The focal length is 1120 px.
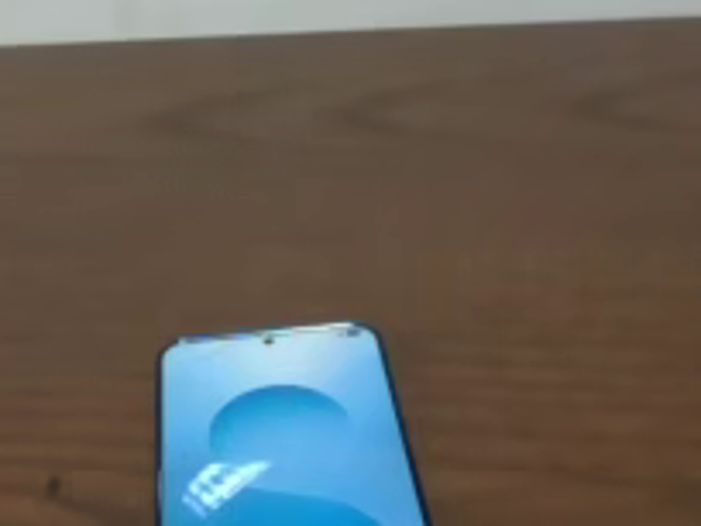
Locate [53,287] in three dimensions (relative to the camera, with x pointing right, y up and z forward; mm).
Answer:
(-112, -9, 412)

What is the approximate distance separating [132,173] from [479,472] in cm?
22.0

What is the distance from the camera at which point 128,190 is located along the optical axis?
469mm

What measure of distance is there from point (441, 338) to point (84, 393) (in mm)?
122

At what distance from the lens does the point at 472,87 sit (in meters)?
0.550

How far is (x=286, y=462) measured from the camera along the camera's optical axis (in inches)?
12.83

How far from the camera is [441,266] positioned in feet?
1.393

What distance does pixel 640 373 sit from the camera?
37.7cm

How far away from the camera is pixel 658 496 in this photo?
0.331 meters

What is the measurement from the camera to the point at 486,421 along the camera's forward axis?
35.7 cm

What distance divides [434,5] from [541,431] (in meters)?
0.315

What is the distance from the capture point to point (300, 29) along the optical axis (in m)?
0.605

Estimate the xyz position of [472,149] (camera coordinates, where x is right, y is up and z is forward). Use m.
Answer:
(0.053, 0.051, 0.501)

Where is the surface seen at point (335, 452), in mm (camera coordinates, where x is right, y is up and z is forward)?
(-5, -55, 330)

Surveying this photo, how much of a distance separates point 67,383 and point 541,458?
0.154 meters

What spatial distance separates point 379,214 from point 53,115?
7.01 inches

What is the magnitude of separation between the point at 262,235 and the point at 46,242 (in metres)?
0.087

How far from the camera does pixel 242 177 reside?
480 mm
